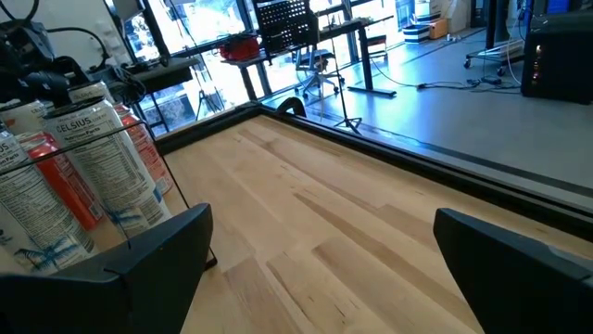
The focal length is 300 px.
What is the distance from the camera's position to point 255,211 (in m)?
0.43

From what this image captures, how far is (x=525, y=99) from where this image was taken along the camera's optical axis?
8.003 feet

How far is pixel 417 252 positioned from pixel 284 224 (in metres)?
0.16

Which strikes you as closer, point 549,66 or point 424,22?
point 549,66

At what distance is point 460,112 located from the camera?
2498 millimetres

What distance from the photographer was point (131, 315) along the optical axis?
6.3 centimetres

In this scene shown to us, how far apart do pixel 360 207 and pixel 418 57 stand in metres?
4.34

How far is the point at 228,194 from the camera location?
48.6cm

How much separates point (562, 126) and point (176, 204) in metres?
2.48

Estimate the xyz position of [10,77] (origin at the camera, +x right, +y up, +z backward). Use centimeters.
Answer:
(-41.8, 13.1, -43.2)

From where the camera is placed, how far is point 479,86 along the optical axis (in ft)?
9.46

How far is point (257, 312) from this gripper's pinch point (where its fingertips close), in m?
0.22

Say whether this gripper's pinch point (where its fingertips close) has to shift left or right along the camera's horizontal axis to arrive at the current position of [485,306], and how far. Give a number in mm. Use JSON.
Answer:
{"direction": "right", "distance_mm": 41}

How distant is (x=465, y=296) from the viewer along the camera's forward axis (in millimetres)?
92

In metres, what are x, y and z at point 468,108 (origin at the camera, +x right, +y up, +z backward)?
(1.418, 0.511, -2.548)

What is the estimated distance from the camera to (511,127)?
211.8 centimetres

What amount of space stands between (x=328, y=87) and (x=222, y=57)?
1.41 m

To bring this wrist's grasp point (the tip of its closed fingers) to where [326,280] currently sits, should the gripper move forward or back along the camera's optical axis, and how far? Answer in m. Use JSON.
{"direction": "forward", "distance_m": 0.186}

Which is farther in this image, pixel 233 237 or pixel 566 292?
pixel 233 237

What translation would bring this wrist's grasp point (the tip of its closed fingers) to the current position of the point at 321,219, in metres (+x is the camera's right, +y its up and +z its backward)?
(0.014, -0.045, -0.269)

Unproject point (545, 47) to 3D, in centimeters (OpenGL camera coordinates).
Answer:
(186.0, 91.8, -228.0)

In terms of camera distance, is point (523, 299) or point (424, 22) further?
point (424, 22)

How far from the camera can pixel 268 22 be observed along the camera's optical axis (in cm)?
233.8

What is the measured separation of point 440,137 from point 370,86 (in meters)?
1.43

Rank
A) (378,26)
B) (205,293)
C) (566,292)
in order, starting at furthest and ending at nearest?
(378,26) > (205,293) > (566,292)

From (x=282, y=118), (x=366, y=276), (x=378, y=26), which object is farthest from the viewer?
(x=378, y=26)

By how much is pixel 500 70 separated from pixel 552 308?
3696 mm
